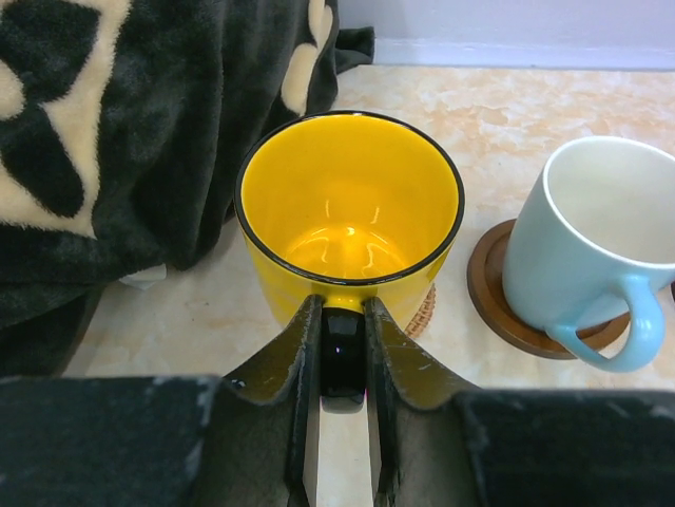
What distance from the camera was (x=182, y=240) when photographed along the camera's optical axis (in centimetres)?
26.4

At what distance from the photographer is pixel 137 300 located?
0.294 metres

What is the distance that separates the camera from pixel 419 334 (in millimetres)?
275

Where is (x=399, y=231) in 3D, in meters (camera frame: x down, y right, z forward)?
(-0.011, 0.028, 0.205)

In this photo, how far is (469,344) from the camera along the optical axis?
27.1cm

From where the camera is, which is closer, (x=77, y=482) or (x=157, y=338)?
(x=77, y=482)

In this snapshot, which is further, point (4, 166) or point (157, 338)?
point (157, 338)

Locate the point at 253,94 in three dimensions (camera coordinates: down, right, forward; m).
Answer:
(-0.103, -0.058, 0.266)

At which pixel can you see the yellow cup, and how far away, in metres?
[349,202], 0.207 metres

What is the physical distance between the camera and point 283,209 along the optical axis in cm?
19.1

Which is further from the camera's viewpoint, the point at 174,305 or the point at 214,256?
the point at 214,256

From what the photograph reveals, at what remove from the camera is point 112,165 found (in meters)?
0.198

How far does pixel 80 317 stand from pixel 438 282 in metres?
0.234

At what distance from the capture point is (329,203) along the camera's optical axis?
8.13 inches

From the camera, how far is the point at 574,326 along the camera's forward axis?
0.238 meters

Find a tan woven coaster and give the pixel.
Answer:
(424,313)

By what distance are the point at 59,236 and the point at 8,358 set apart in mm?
73

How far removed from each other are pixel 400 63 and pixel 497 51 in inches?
4.35

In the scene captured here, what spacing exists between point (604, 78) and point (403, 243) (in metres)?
0.376
